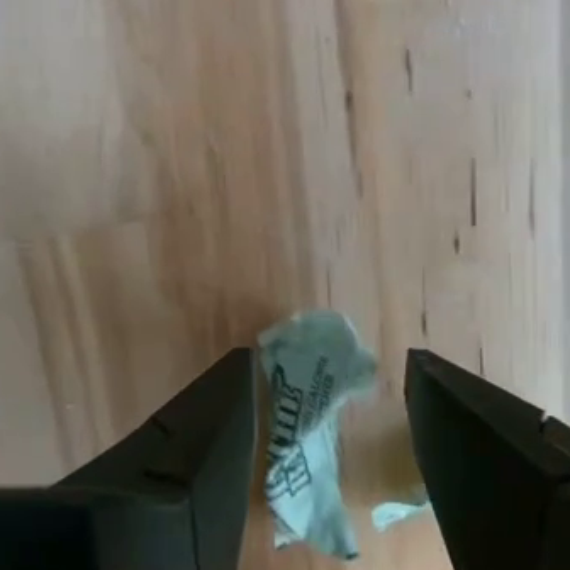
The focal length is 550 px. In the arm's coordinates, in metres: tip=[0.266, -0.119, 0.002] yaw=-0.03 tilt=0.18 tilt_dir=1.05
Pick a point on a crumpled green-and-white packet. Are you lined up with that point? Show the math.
Crumpled green-and-white packet: pixel (302, 413)
Spot straight below the gripper: (332, 354)
Gap right in the picture ≈ -0.007 m
Gap up in the picture ≈ -0.012 m
Picture right, in the arm's axes = (cos(yaw), sin(yaw)) = (cos(-0.03), sin(-0.03)) = (1.000, -0.030)
Picture up, in the arm's axes = (-sin(yaw), cos(yaw)) = (0.030, 1.000)
Move = gap right · picture right + gap up · picture up = -0.007 · (1.000, -0.030) + (-0.012) · (0.030, 1.000) = (-0.007, -0.012) m
Goal = tip + move = (0.266, -0.119) + (-0.007, -0.012) = (0.259, -0.131) m
Distance to move = √((-0.007)² + (-0.012)²) = 0.014 m
Lined up (within 0.02 m)? 0.014 < 0.02, so yes
